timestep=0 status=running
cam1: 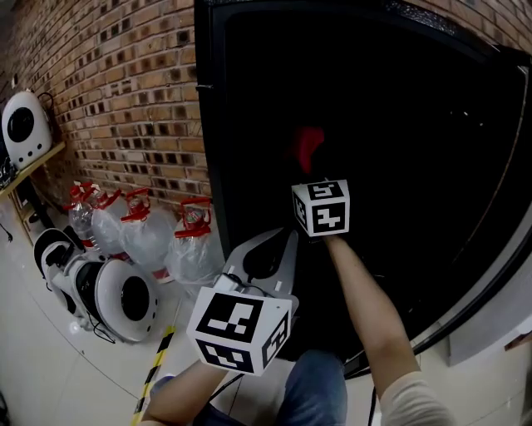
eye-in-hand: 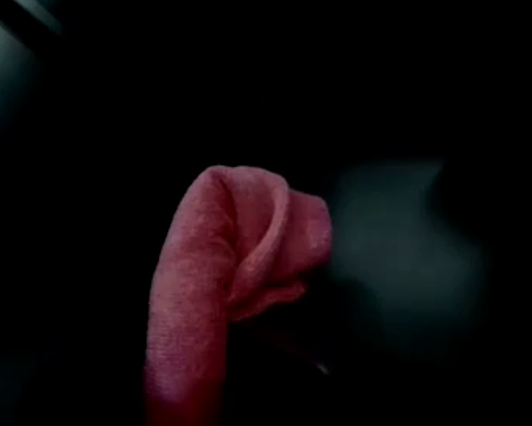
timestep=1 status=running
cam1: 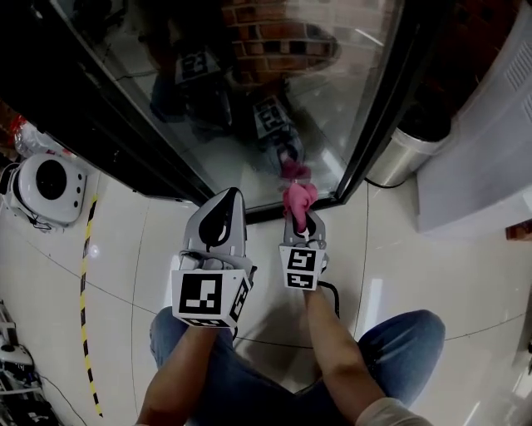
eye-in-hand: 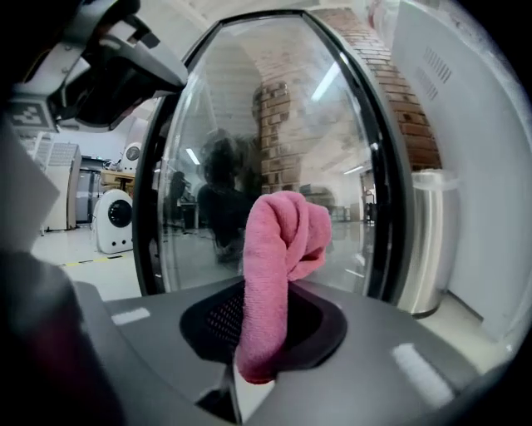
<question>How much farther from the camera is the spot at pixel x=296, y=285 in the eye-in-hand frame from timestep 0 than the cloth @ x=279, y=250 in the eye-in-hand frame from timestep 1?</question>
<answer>2.2 cm</answer>
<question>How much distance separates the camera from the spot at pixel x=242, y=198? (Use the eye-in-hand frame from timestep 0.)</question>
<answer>About 9.0 cm</answer>
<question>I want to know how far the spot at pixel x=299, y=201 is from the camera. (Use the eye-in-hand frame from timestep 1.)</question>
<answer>About 9.9 cm</answer>
